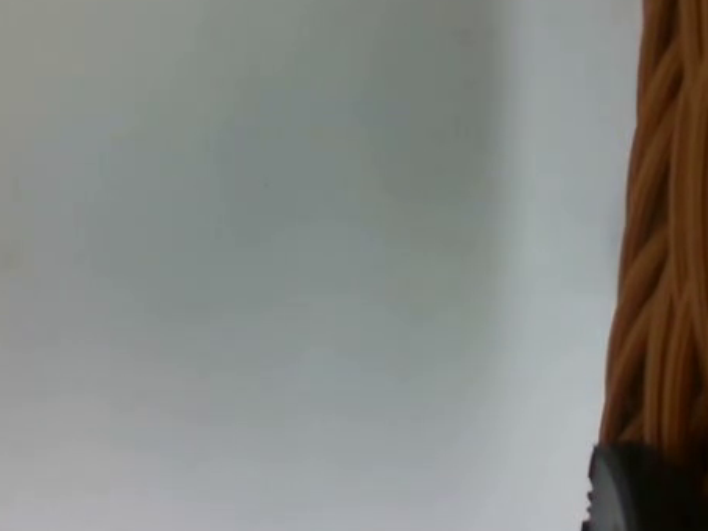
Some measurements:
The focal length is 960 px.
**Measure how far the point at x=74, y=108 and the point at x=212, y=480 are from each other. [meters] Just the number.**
0.127

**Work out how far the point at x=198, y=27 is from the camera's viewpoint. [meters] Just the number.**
0.293

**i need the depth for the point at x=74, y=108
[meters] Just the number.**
0.279

